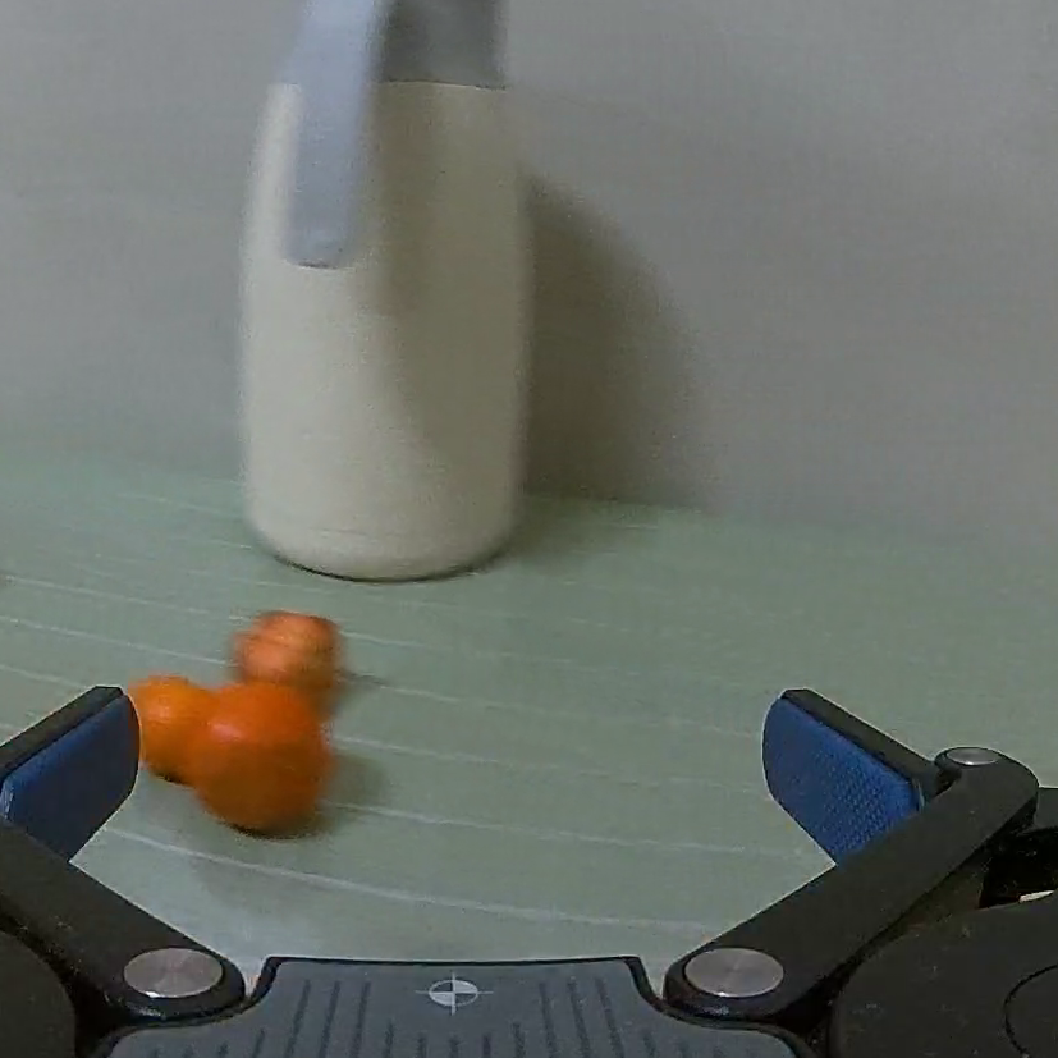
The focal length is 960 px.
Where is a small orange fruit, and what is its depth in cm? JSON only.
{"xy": [260, 757], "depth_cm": 24.4}
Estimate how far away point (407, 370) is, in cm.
38.0
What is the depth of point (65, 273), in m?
0.57
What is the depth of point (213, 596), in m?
0.40
